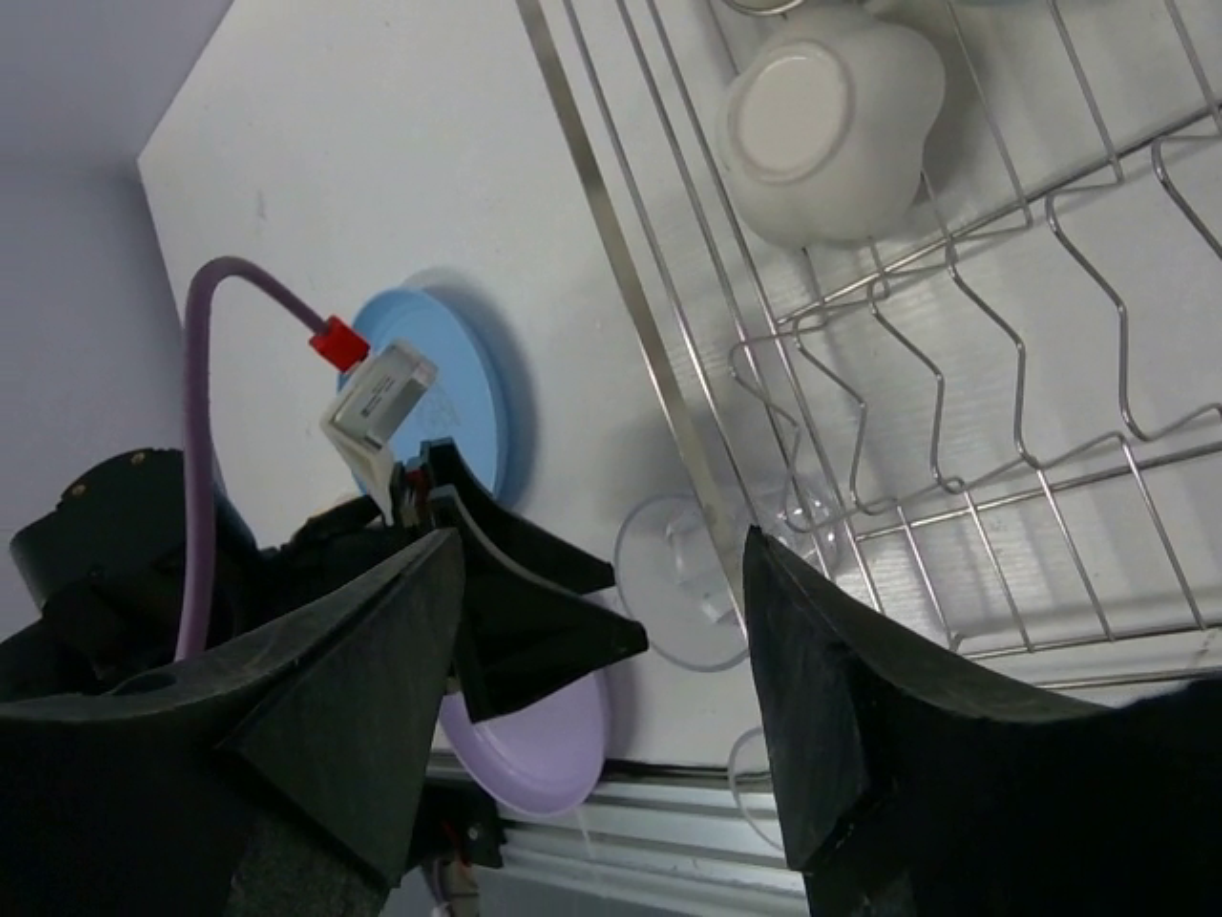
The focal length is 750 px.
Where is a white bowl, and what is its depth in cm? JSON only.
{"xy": [825, 123], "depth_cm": 28.6}
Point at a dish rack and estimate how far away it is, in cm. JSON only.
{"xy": [990, 377], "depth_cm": 32.5}
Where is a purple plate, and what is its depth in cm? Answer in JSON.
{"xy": [537, 759], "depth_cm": 55.8}
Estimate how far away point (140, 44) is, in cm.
69.8
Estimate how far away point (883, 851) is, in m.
0.068
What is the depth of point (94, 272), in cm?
85.2
